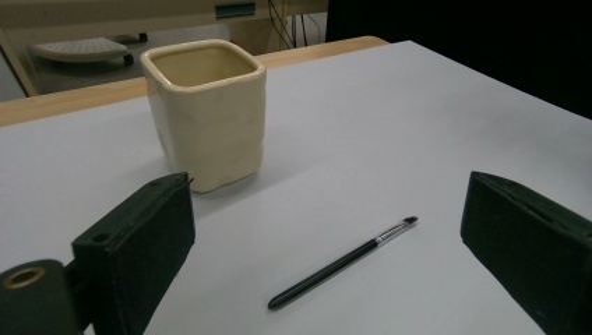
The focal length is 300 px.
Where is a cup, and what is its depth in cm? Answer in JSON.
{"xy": [221, 138], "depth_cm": 24.3}
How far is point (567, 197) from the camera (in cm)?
32.6
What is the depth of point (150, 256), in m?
0.070
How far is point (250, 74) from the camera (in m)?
0.228
